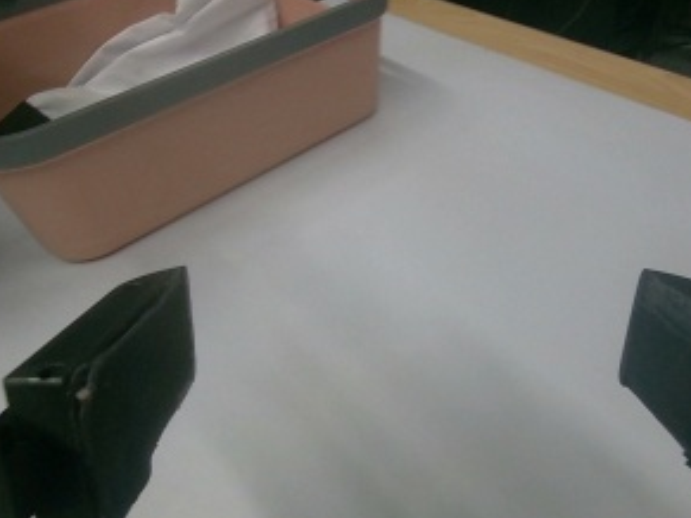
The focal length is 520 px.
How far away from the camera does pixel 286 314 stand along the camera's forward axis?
26.1 cm

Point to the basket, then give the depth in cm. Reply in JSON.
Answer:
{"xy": [186, 136], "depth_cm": 28.5}

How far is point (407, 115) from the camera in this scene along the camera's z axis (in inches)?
14.92

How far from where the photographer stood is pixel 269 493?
0.656ft

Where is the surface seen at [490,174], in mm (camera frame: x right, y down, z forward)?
(91, -53, 324)

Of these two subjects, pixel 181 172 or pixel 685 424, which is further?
pixel 181 172

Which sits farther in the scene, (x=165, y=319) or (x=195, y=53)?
(x=195, y=53)

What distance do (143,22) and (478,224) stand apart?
1.015ft

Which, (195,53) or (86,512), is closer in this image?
(86,512)

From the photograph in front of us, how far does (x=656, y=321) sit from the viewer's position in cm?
8.2

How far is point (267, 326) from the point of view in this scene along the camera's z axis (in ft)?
0.843

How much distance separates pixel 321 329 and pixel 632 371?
17.5cm

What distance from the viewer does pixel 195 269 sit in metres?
0.290

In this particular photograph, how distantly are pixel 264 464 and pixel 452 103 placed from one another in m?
0.290

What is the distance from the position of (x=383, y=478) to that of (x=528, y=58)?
0.407 meters

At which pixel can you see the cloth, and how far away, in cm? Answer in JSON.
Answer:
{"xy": [172, 39], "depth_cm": 40.9}

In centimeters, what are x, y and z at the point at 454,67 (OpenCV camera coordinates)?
(9.0, -15.7, 42.3)

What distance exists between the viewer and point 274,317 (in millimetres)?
261

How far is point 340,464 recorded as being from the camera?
0.200m
